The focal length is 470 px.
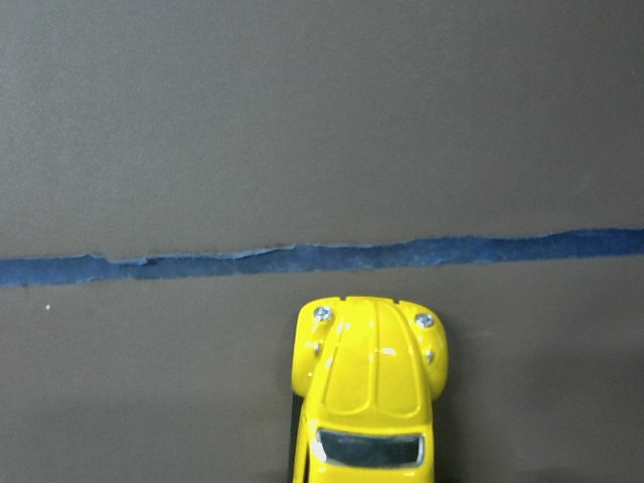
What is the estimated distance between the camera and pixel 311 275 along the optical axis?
0.16 metres

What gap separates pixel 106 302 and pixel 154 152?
0.05 meters

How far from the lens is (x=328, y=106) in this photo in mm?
158

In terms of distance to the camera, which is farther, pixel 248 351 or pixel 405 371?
pixel 248 351

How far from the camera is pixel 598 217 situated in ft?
0.53

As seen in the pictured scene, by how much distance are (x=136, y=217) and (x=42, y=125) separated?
44 millimetres

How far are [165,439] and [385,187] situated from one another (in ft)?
0.38

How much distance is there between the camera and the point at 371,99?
158 mm

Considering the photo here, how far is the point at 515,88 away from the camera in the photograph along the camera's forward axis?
15.9cm

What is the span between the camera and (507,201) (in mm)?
161

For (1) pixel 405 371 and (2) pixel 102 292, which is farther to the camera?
(2) pixel 102 292

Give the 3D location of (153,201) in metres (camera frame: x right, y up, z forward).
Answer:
(-0.057, 0.014, 0.158)

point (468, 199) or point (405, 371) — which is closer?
point (405, 371)

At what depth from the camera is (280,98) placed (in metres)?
0.16

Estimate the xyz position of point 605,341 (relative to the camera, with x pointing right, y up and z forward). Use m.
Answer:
(0.099, -0.034, 0.164)

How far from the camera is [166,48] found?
15.6 centimetres

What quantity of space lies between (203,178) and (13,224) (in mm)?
66

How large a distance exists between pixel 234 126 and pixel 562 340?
135 mm

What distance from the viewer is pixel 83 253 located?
0.518 feet

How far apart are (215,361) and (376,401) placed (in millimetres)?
58

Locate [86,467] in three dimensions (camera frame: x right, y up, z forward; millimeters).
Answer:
(-82, -77, 161)
